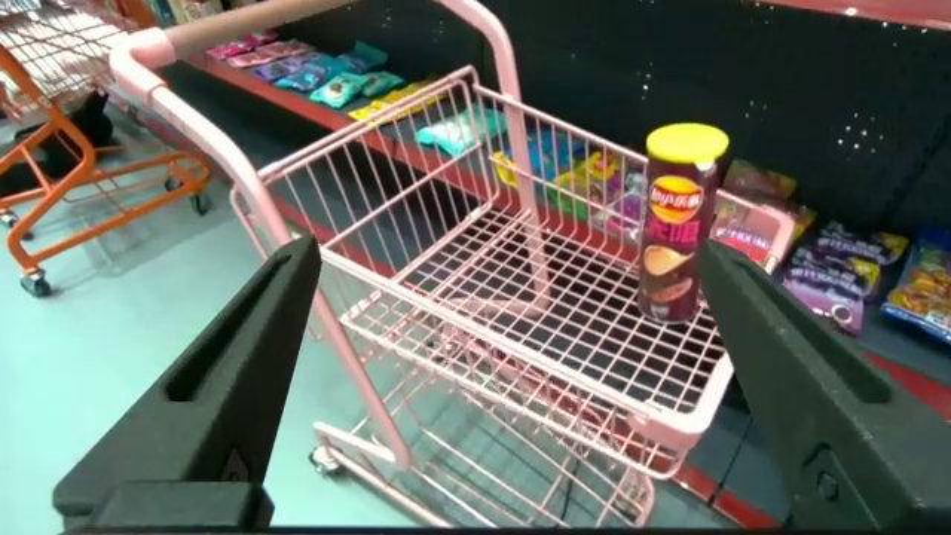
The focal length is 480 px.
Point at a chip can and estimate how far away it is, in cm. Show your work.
Location: (676, 223)
Edges: (676, 321), (688, 123)
Size in the image = √((688 − 676)² + (321 − 123)²) = 198 px
Physical size ≈ 20.6 cm
Depth = focal length × physical size / size in the image = 480 × 20.6 / 198 = 49.9 cm
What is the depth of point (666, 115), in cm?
92.0
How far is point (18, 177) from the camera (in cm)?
161.6
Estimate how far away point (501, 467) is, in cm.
102.2
